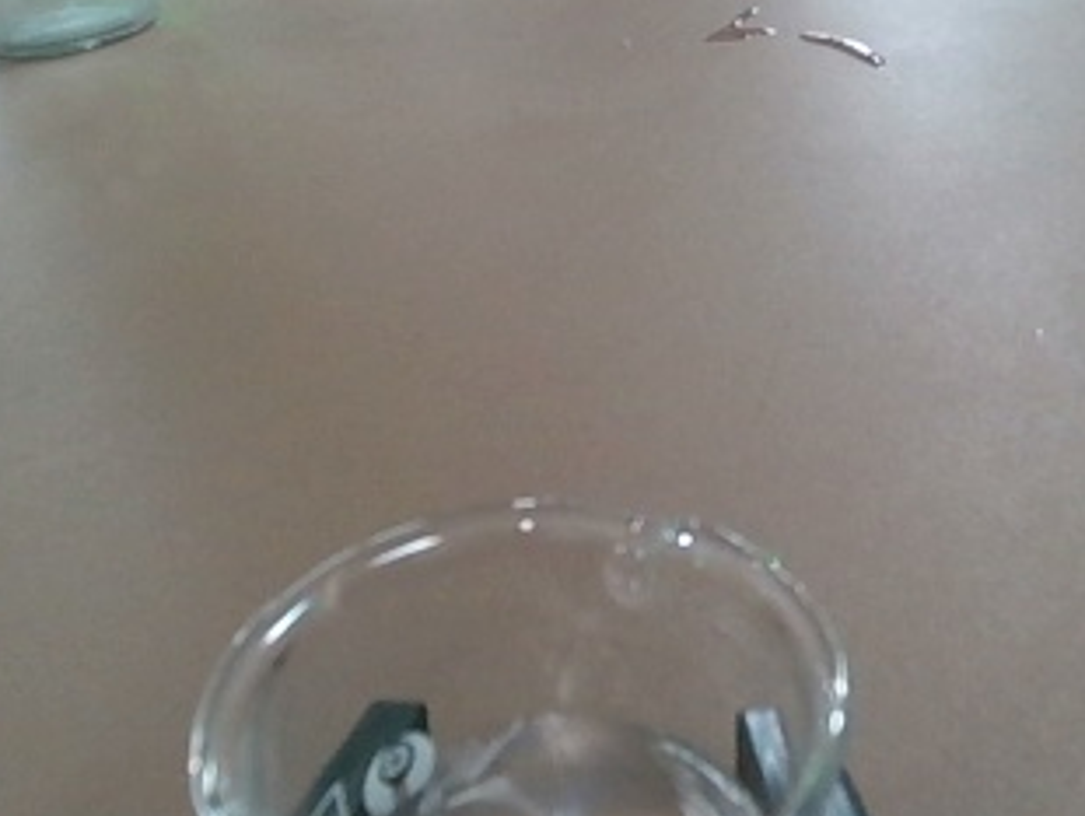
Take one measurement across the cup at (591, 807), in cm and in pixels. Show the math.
Real span ≈ 5.8 cm
Edge pixels: (197, 807), (824, 807)
Span in pixels = 824 - 197 = 627 px
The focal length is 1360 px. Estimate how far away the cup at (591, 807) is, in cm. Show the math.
Depth = focal length × real span / span in pixels = 1360 × 5.8 / 627 = 12.6 cm
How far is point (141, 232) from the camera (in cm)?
35.8
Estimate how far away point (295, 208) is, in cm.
36.1
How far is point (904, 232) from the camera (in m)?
0.307
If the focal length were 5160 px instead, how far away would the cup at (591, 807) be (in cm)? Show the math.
Depth = focal length × real span / span in pixels = 5160 × 5.8 / 627 = 47.7 cm
